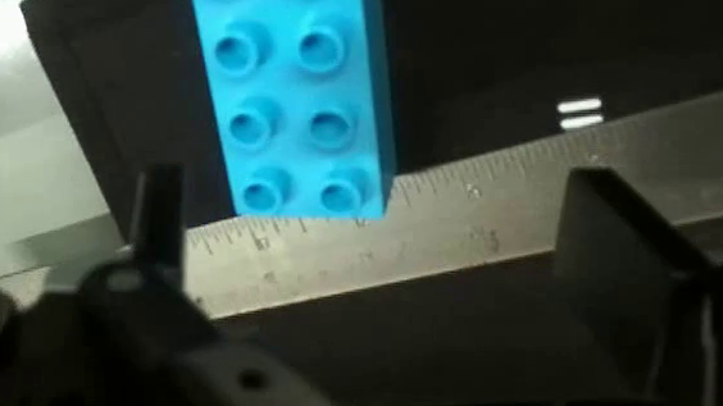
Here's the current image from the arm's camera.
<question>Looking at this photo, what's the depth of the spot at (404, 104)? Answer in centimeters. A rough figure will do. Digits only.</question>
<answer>20</answer>
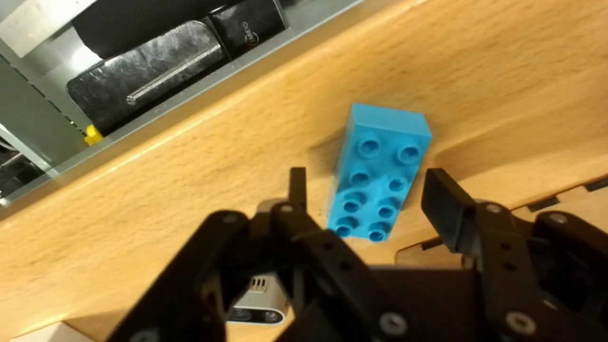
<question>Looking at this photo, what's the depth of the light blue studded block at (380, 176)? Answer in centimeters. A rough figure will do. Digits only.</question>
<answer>16</answer>
